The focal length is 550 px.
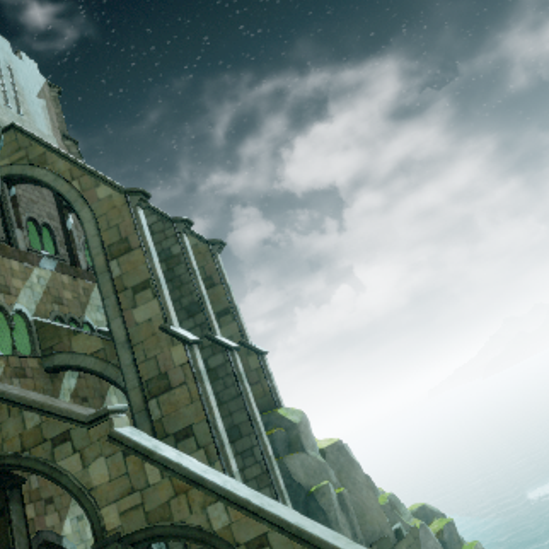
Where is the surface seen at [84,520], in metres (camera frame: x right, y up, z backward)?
(-6.27, -7.93, -20.61)

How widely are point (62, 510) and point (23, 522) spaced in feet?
10.7

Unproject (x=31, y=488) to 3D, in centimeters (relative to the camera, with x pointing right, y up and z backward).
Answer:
(-740, -630, -1888)

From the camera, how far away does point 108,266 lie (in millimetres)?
21463

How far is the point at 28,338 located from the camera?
70.5 feet

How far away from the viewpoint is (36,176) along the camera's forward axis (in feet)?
76.0

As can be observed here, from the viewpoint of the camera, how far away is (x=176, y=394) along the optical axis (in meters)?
19.9

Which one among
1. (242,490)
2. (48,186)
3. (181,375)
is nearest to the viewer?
(242,490)

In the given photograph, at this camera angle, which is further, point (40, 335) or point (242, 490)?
point (40, 335)

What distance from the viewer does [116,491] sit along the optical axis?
15.4 metres

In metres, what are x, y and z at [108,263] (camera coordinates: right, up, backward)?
(-6.26, 0.64, -21.49)

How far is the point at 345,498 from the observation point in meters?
25.2

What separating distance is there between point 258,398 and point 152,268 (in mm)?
9896

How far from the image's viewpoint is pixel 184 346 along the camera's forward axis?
20.0 m

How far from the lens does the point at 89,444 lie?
1584 cm

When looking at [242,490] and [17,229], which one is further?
[17,229]

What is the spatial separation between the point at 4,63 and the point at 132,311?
19.3 m

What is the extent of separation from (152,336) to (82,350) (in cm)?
277

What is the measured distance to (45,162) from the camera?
23287 millimetres

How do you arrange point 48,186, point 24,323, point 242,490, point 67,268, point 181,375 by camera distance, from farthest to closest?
point 67,268, point 48,186, point 24,323, point 181,375, point 242,490

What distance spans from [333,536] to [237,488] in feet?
8.37

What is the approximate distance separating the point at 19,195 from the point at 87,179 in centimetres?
463
